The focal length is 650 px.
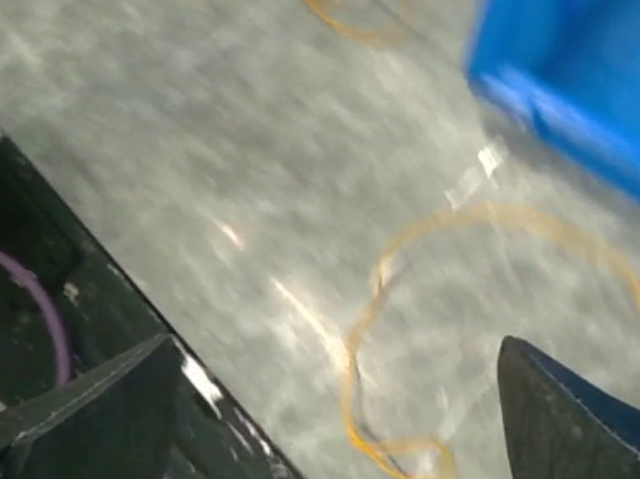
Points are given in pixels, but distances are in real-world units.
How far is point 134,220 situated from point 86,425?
0.338 metres

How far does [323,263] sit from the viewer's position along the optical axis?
0.378m

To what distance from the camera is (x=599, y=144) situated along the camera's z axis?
0.285 m

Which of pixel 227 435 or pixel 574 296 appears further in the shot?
pixel 227 435

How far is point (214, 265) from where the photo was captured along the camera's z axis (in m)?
0.402

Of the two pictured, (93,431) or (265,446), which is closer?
(93,431)

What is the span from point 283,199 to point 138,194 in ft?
0.335

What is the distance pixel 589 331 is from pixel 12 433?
296 mm

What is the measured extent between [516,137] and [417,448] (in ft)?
0.582

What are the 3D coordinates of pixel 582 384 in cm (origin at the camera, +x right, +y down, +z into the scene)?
(4.6, 2.5, 11.0)

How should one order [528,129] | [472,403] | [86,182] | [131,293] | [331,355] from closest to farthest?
[528,129], [472,403], [331,355], [131,293], [86,182]

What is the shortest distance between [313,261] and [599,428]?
0.296 metres

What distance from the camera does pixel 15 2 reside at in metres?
0.491

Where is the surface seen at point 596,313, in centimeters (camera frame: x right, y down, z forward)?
(14.2, 3.8, 32.4)

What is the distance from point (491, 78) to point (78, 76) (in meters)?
0.293

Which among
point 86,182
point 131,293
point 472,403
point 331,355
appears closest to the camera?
point 472,403

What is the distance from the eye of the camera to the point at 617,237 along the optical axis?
32.6 centimetres

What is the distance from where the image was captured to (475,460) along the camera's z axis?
332 mm

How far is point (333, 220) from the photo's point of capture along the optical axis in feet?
1.248

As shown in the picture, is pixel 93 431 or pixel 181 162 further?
pixel 181 162

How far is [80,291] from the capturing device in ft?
1.408

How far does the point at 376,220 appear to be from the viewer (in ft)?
1.219

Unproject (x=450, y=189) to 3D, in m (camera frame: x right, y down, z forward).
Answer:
(0.073, -0.028, 0.360)
